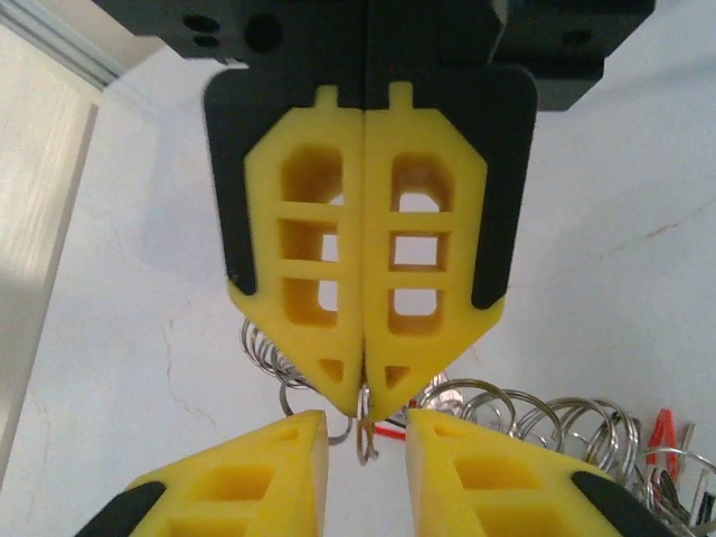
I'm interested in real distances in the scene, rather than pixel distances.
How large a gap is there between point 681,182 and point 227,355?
1.002 ft

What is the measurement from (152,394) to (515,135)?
0.374 metres

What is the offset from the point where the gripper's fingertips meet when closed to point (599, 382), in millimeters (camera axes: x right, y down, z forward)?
(111, 19, 111)

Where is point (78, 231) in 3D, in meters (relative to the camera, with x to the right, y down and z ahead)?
(-0.341, -0.045, 0.532)

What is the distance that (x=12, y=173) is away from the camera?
1.791ft

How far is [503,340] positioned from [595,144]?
122mm

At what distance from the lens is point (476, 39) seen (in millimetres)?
64

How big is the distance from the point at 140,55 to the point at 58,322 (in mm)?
434

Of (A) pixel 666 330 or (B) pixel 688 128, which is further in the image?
(B) pixel 688 128

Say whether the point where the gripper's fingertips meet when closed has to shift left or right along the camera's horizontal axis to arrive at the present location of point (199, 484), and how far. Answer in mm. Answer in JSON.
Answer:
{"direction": "left", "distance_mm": 25}

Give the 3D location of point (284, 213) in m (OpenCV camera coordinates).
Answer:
(-0.013, -0.010, 0.077)

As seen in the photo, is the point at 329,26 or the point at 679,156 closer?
the point at 329,26

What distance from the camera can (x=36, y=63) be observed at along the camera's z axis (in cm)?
61.1

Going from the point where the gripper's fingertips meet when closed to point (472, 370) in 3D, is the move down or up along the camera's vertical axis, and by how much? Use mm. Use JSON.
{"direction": "down", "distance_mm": 21}

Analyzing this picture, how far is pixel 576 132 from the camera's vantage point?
25.2cm

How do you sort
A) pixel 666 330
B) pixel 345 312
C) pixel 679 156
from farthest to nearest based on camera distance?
pixel 679 156, pixel 666 330, pixel 345 312

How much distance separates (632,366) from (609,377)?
1.1cm

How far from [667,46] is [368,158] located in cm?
26.3

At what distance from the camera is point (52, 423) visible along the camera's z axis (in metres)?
0.422

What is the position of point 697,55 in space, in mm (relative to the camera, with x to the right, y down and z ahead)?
(181, -113, 233)

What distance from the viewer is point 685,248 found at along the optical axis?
20.5 centimetres

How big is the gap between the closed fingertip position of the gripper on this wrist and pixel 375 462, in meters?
0.170

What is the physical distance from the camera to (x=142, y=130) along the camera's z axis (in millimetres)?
538

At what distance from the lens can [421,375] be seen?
3.39 inches

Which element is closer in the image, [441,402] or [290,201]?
[290,201]

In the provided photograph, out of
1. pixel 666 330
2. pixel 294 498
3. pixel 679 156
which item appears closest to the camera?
pixel 294 498

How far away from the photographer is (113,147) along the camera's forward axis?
0.565 m
